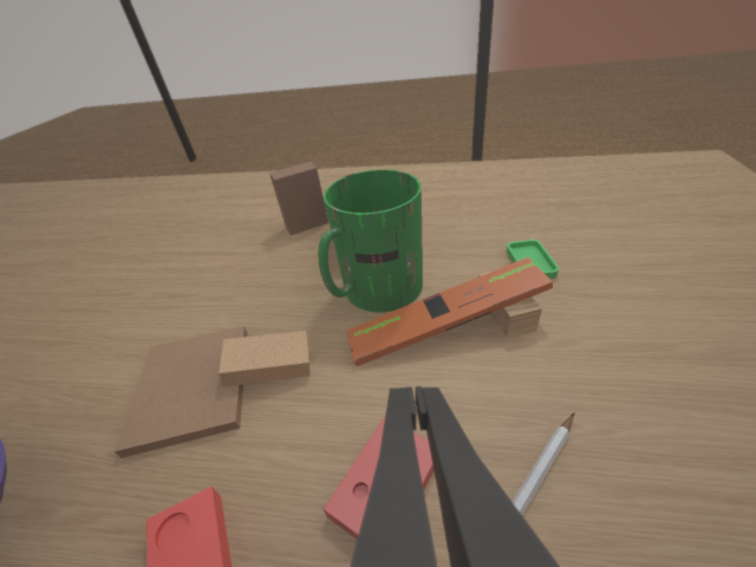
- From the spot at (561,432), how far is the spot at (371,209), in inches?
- 11.7 inches
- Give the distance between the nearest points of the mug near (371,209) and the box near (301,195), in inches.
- 5.3 inches
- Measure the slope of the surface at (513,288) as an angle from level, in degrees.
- 11 deg
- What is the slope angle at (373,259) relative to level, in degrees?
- 89 deg
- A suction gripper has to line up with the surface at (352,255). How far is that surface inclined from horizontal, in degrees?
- 89 deg
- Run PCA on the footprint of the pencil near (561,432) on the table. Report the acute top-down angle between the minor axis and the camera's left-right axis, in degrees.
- 48 deg
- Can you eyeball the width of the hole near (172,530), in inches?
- 0.9 inches
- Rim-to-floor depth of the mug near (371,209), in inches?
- 4.8 inches
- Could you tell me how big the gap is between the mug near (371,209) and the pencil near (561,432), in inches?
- 7.5 inches
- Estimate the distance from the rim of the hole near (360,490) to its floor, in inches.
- 0.2 inches
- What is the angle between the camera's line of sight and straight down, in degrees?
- 51 deg
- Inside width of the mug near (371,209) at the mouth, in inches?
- 3.7 inches
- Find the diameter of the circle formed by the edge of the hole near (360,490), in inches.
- 0.5 inches
